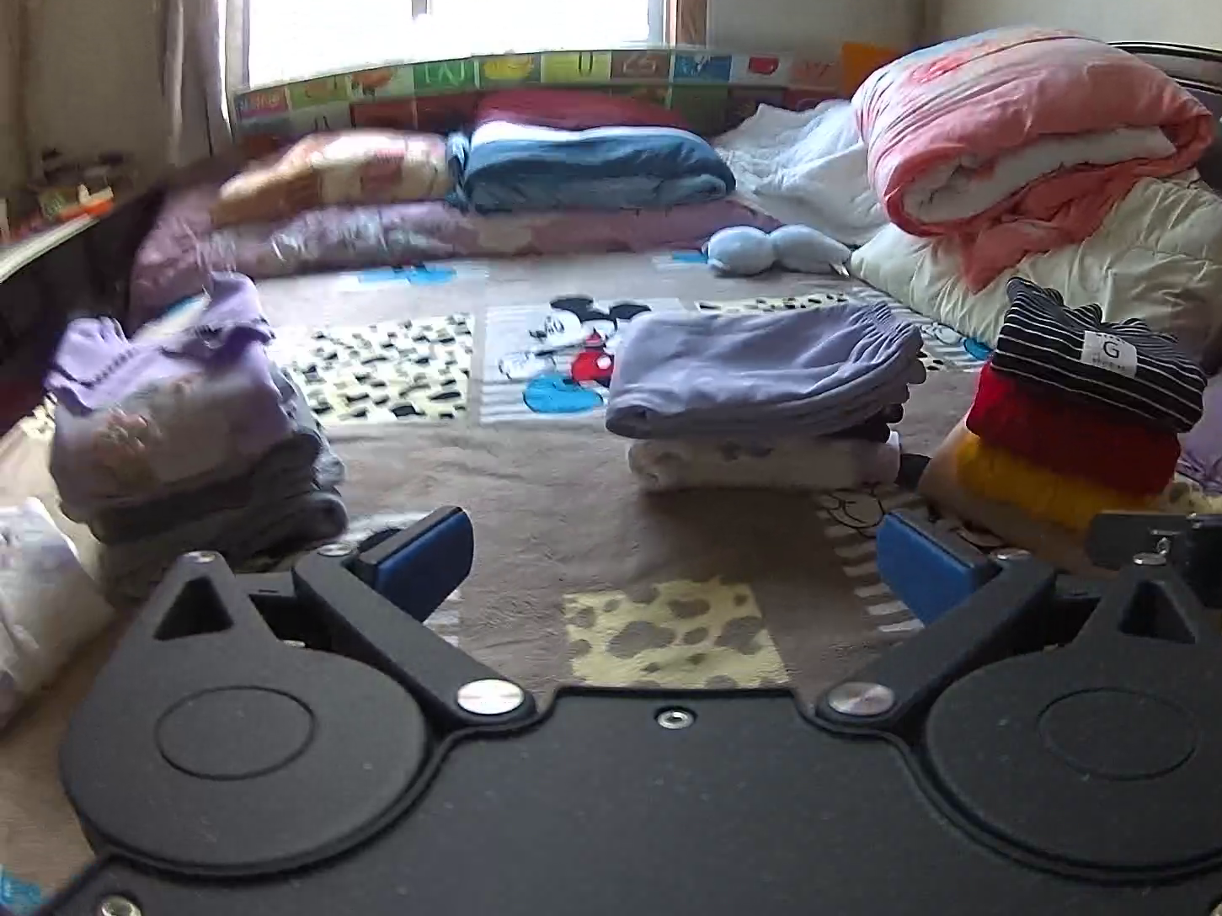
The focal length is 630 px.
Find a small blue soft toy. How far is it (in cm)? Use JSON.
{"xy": [741, 250], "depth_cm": 107.7}
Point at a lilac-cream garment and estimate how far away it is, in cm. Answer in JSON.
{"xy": [816, 371], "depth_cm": 53.5}
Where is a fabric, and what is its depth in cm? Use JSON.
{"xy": [966, 102], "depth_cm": 82.2}
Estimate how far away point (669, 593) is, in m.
0.450
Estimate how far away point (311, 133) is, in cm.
135.5
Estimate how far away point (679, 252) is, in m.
1.188
